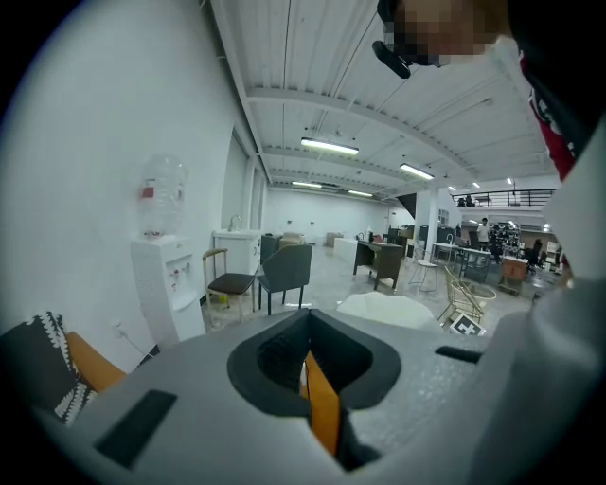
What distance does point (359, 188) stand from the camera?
15.010 ft

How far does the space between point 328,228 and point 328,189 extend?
51.99 inches

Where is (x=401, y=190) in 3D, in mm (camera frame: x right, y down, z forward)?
(3417, -1780, 4444)

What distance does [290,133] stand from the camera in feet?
8.291

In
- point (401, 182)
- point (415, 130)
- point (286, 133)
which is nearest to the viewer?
point (415, 130)

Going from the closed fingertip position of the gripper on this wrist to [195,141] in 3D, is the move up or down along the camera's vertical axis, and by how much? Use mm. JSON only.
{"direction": "up", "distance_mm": 945}

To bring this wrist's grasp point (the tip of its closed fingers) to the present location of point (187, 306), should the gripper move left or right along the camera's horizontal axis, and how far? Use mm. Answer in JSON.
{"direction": "left", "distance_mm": 746}

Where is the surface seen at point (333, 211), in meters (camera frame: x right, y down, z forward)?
(0.937, -0.965, 4.714)

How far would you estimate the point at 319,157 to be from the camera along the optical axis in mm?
3154

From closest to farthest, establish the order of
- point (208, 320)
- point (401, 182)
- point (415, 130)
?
1. point (208, 320)
2. point (415, 130)
3. point (401, 182)

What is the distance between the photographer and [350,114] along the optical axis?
160.0 cm

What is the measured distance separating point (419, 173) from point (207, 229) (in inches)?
178.25

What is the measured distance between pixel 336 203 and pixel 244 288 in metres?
4.263

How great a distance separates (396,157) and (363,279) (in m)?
3.045

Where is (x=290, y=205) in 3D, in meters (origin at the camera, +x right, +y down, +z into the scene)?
(-0.520, -1.166, 4.629)

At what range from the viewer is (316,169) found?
421.1 cm

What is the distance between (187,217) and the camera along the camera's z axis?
40.77 inches

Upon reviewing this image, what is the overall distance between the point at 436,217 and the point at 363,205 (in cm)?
255.3

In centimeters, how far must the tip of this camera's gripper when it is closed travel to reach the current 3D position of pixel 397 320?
136.0

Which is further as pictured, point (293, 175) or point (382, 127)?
point (293, 175)

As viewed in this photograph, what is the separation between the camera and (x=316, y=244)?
15.760 ft

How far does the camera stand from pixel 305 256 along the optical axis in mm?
1127

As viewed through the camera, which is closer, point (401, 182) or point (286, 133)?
point (286, 133)

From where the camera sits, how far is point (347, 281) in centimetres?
243.9

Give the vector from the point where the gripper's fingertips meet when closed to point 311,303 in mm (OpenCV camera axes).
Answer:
(66, 726, 1558)

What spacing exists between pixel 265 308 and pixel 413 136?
3384mm
